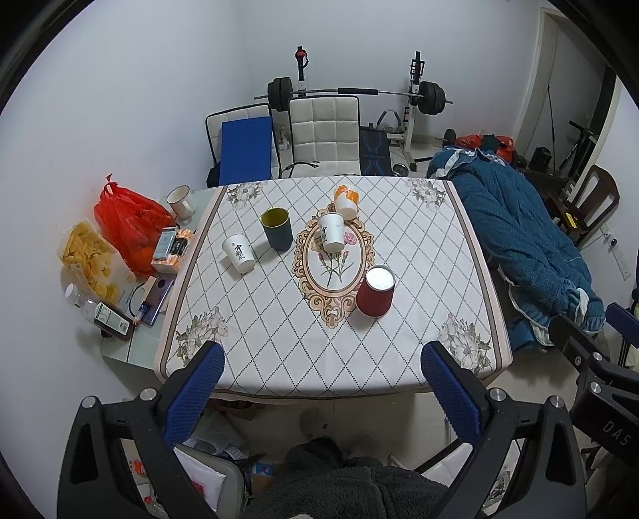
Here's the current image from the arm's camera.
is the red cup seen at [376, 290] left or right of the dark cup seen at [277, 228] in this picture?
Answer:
Right
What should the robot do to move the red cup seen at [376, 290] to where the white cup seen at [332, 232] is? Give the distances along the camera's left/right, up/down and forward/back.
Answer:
7.7 centimetres left; 13.0 centimetres up; 14.2 centimetres forward
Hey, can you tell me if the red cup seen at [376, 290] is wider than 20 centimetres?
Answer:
No
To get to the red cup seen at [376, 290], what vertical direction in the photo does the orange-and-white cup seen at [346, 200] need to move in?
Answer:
Down
